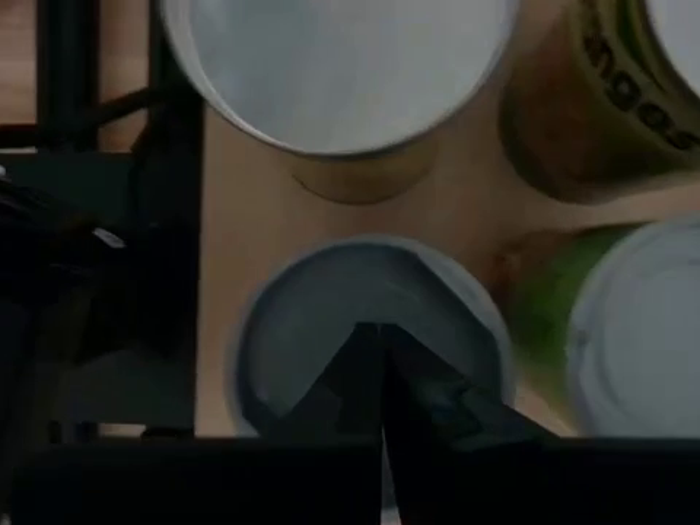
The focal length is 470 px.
For a grab at the centre of this view, which way should the robot correct to get the can at x=656, y=86, left or right?
=> right
A gripper heading camera-right to come level with the dull grey lid at x=686, y=347 halts here. Which error is this, stopped short or overshot?
=> stopped short
